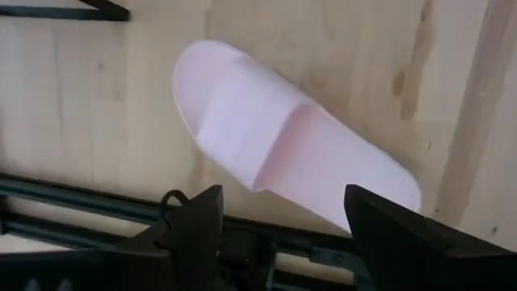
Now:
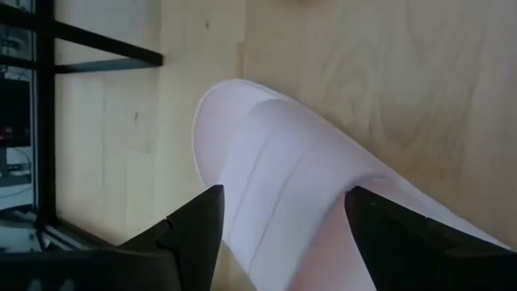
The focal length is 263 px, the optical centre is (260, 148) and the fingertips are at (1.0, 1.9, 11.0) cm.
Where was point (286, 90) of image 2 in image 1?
[246, 49]
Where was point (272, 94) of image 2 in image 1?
[239, 53]
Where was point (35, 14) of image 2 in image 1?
out of view
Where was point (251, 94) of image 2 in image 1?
[224, 54]
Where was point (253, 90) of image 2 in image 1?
[225, 50]
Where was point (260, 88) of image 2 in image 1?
[230, 48]
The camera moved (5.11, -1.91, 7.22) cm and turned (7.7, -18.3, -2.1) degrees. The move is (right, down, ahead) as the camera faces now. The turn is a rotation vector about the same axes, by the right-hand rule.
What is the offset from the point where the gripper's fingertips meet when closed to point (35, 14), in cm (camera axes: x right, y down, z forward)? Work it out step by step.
In image 1: out of view, so can't triangulate
Depth ≈ 16.0 cm
Right of the camera ≈ -13.9 cm
Down from the camera ≈ -8.2 cm
From the fingertips = (right, down, depth) - fingertips = (-13.9, -8.2, 16.0) - (1.0, 1.9, 11.0) = (-14.9, -10.1, 5.0) cm
Between the fingers? no
